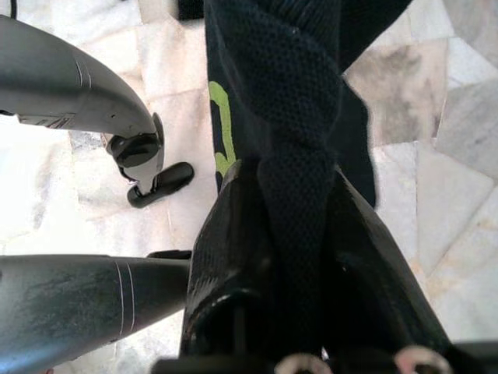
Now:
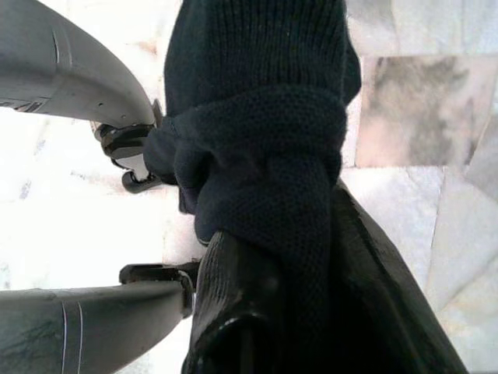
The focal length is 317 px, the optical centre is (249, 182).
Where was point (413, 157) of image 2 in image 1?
[386, 137]
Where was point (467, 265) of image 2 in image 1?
[450, 225]
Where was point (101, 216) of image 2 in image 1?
[112, 233]
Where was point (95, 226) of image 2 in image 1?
[107, 243]
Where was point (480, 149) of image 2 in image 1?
[443, 122]
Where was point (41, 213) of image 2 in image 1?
[55, 240]
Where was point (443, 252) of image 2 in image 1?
[427, 216]
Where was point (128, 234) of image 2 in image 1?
[139, 246]
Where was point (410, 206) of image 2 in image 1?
[391, 181]
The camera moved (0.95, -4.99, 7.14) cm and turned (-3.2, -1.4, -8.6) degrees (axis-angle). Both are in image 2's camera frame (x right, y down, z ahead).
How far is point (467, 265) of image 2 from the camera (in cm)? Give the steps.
Same point in image 1: (450, 225)
Lens distortion: small
Without the rotation = (450, 225) rotated by (3.2, 1.4, 8.6) degrees = (452, 238)
Parallax in y = 238 − 265 = -27 px
Pixels from centre = 238 − 182 = 56 px
Depth = (focal length × move down − pixels from centre × move ahead) ÷ parallax = (317 × (-4.99) − 56 × 7.14) ÷ (-27) = (-1581.83 − 399.84) ÷ (-27) = -1981.67 ÷ (-27) = 73.4 cm
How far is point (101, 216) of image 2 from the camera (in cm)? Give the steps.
Same point in image 1: (112, 233)
Lens distortion: small
Without the rotation = (112, 233) rotated by (3.2, 1.4, 8.6) degrees = (117, 195)
Parallax in y = 195 − 216 = -21 px
Pixels from centre = 195 − 182 = 13 px
Depth = (focal length × move down − pixels from centre × move ahead) ÷ parallax = (317 × (-4.99) − 13 × 7.14) ÷ (-21) = (-1581.83 − 92.82) ÷ (-21) = -1674.65 ÷ (-21) = 79.7 cm
